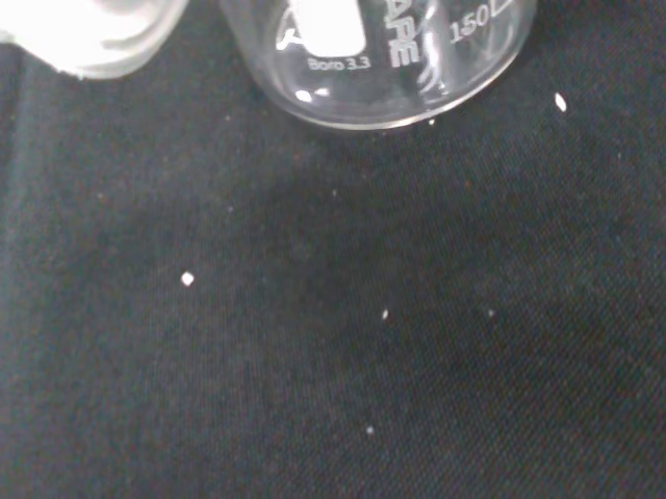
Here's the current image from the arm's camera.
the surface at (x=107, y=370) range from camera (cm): 12.0
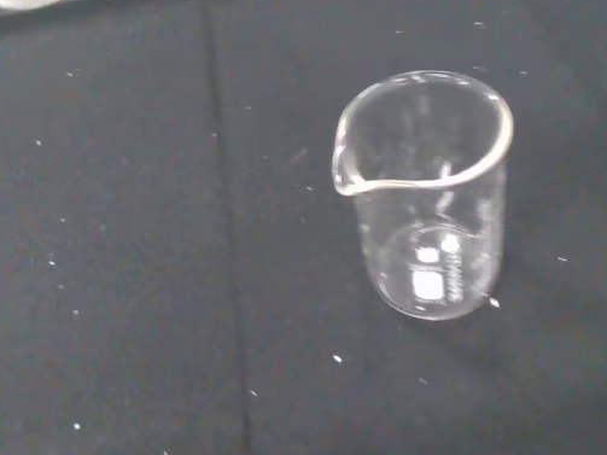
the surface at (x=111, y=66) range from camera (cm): 51.3
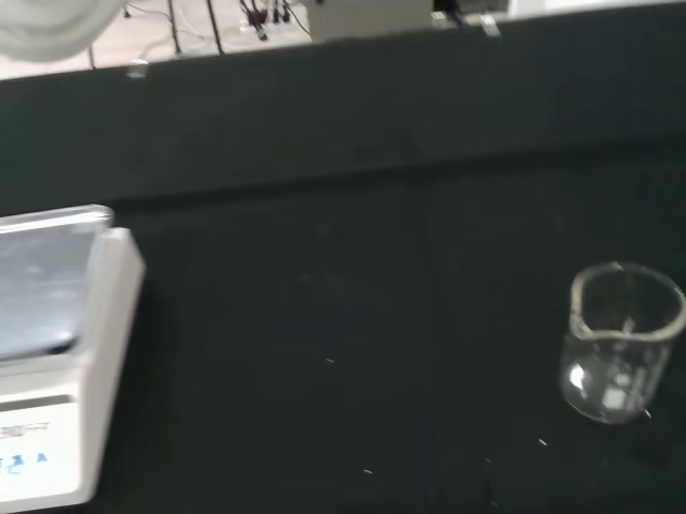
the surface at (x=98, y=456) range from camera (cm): 46.8
